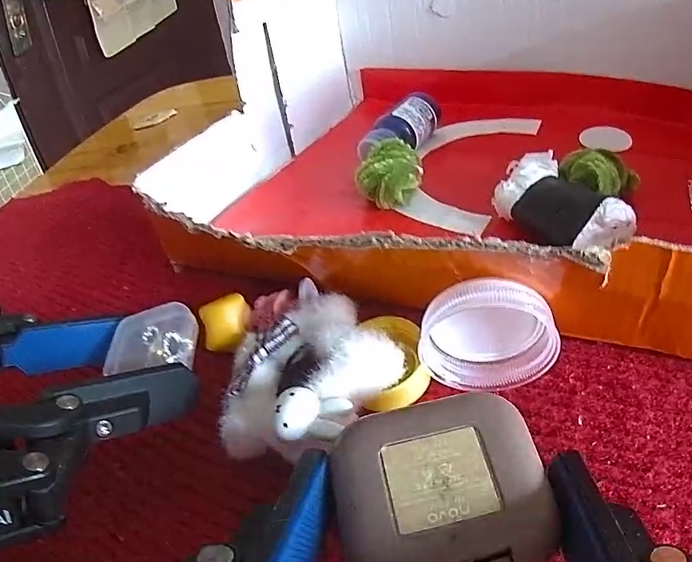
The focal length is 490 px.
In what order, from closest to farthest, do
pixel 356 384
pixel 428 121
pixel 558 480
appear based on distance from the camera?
pixel 558 480 < pixel 356 384 < pixel 428 121

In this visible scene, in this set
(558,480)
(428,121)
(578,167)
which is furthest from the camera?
(428,121)

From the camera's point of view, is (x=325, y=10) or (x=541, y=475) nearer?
(x=541, y=475)

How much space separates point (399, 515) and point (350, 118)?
296mm

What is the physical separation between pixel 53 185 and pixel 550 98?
0.479 m

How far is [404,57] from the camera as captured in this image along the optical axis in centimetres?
32.9

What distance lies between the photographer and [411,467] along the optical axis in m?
0.102

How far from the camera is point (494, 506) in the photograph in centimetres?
9.1

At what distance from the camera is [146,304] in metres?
0.231

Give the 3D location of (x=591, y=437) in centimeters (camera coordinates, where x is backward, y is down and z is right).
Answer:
(-12.7, 4.5, 7.1)

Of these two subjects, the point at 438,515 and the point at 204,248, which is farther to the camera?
the point at 204,248

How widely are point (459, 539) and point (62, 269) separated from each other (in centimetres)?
30.0

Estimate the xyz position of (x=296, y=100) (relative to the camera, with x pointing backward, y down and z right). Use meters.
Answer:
(-0.309, -0.118, -0.035)

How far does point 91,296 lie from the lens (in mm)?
255

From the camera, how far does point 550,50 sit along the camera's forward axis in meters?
0.278

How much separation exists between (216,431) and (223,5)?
5.869 feet

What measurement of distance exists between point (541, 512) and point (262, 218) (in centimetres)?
19.8

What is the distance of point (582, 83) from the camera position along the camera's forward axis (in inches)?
10.93

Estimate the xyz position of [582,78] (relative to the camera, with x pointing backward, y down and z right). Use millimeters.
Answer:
(-276, -136, 145)

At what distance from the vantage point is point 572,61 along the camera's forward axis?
0.905ft

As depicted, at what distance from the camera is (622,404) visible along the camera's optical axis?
13.2cm

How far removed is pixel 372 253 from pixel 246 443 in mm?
66
